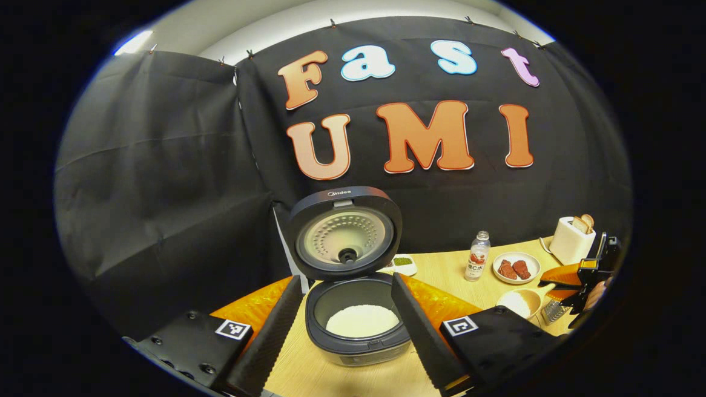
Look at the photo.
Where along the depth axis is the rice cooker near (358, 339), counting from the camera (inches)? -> 10 in
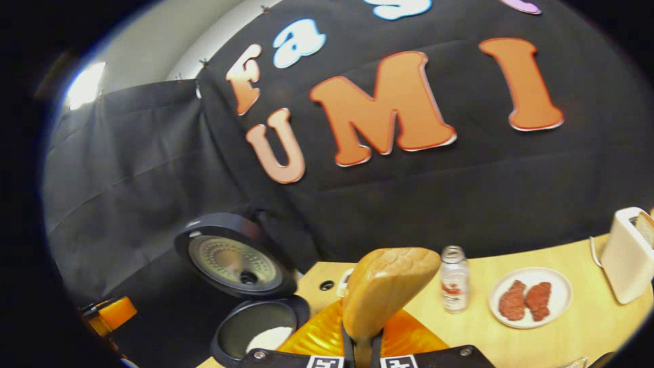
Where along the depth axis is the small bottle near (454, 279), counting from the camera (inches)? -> 12 in
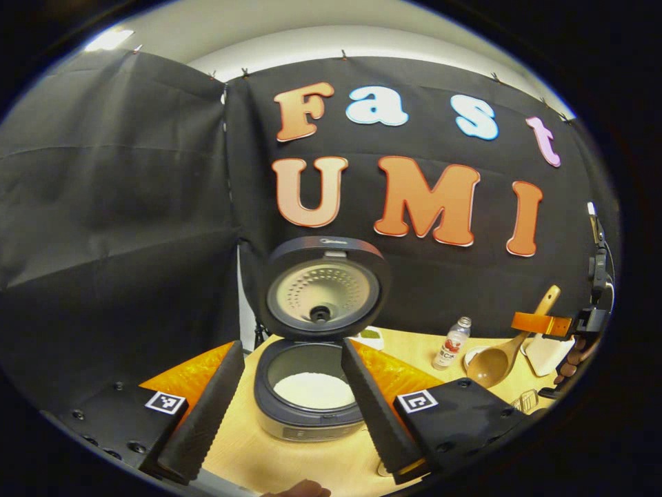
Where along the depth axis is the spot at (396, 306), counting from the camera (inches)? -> 31 in
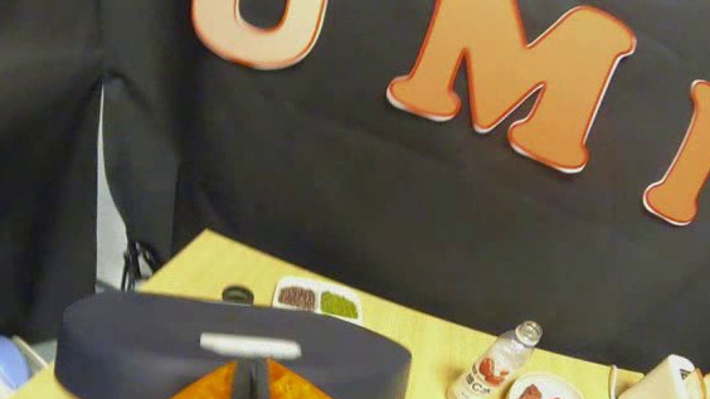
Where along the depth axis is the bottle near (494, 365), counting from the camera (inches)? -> 20 in
